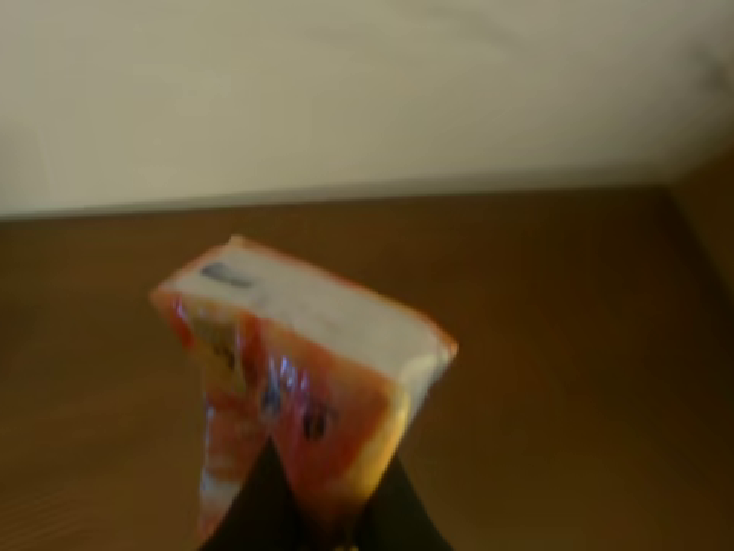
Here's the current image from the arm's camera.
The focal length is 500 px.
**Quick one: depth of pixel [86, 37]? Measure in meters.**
0.15

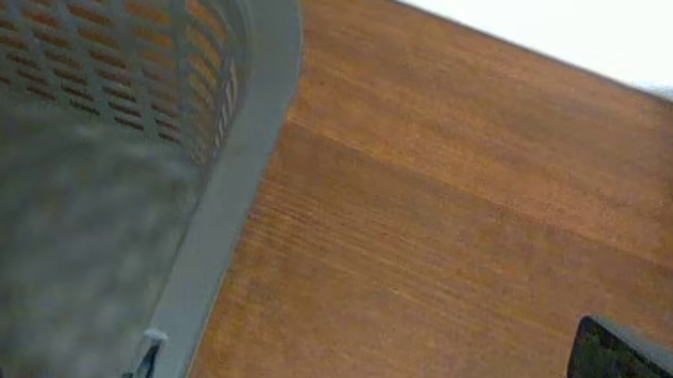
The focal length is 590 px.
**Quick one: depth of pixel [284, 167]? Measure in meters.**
0.48

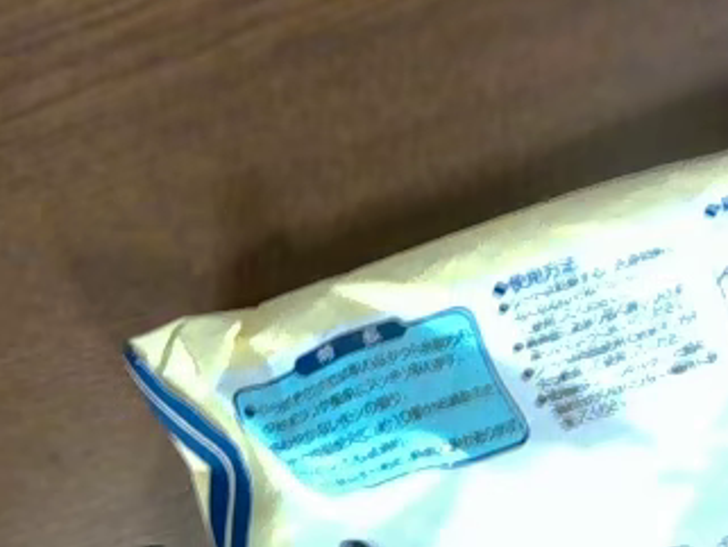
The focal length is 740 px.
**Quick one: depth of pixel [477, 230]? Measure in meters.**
0.16

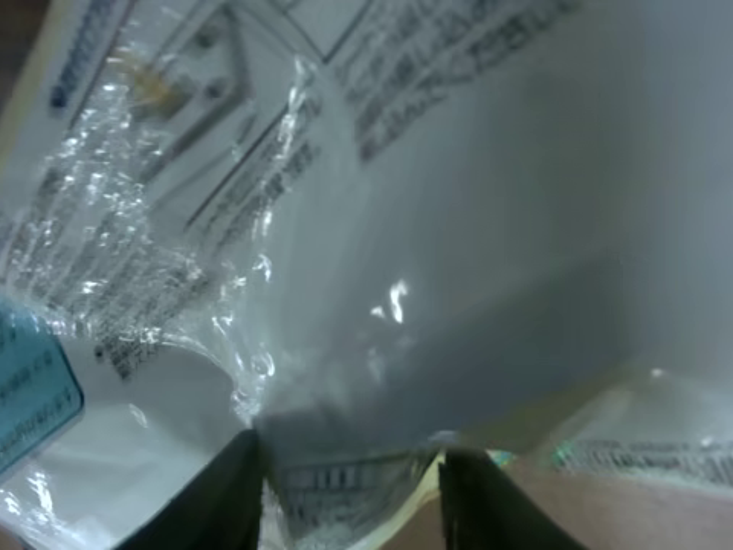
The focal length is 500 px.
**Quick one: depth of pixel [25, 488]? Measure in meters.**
0.10

